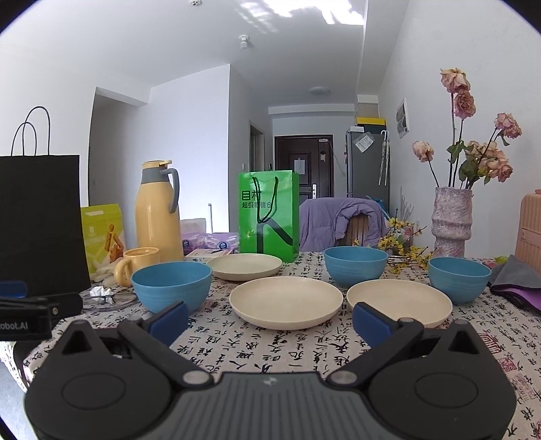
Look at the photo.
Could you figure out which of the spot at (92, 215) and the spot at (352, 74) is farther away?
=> The spot at (352, 74)
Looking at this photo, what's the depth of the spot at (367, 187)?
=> Approximately 3.00 m
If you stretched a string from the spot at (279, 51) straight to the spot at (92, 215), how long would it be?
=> Approximately 2.90 m
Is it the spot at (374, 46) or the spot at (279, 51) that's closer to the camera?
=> The spot at (374, 46)
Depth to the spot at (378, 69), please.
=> Approximately 2.34 m
